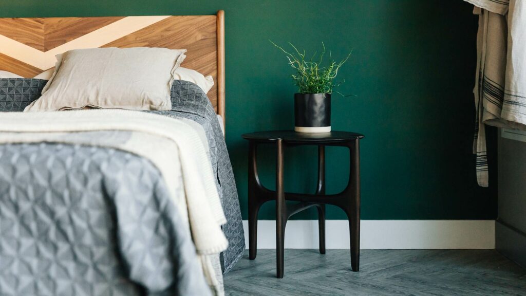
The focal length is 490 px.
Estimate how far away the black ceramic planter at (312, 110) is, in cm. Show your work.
Edge pixels: (312, 93), (312, 133)
True span ≈ 18.5 cm
Span in the image = 133 - 93 = 40 px
Depth = focal length * true span / span in the image = 490 * 18.5 / 40 = 226.6 cm
